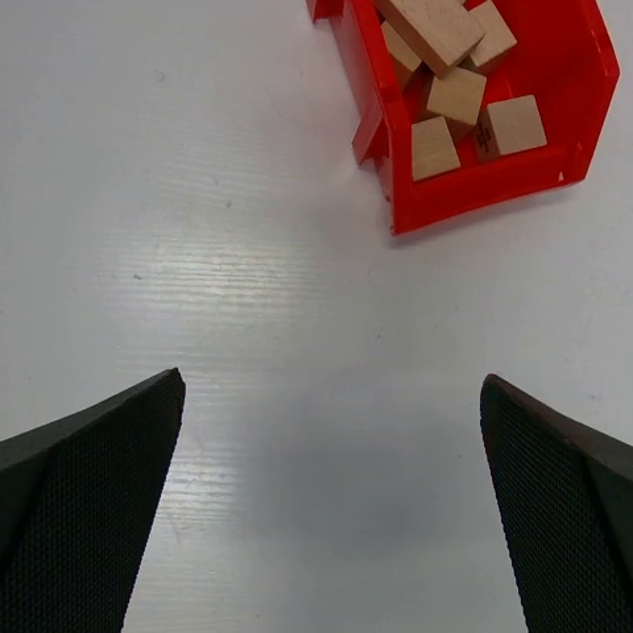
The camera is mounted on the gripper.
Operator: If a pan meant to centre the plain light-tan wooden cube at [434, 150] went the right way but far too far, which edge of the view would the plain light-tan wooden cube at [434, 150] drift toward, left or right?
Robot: left
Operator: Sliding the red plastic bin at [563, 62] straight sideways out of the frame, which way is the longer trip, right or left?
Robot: left
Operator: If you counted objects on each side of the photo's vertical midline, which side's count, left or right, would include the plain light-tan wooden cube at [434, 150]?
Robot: right
